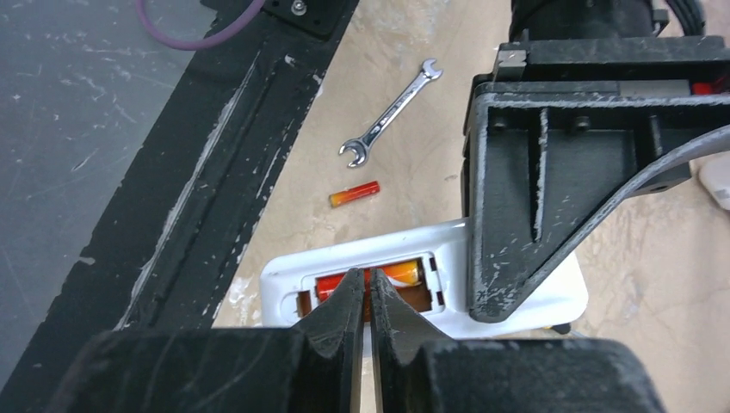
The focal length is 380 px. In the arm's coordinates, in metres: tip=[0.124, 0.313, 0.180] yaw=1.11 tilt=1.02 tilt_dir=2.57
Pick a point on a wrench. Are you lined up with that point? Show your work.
Wrench: at (358, 145)
Spot straight below the gripper: (334, 282)
Gap right in the picture ≈ 0.019 m
Gap up in the picture ≈ 0.118 m
Picture right, in the arm's axes = (cos(yaw), sin(yaw)) = (cos(1.11), sin(1.11)) = (0.445, 0.896)
Picture up, in the arm's axes = (-sin(yaw), cos(yaw)) = (-0.896, 0.445)
Move = gap right × picture right + gap up × picture up = 0.019 × (0.445, 0.896) + 0.118 × (-0.896, 0.445) = (-0.097, 0.070) m
New position = tip + move = (0.124, 0.313) + (-0.097, 0.070) = (0.027, 0.383) m
Distance to move = √((-0.097)² + 0.070²) = 0.120 m
Lined up (within 0.02 m)? 0.120 ≥ 0.02, so no
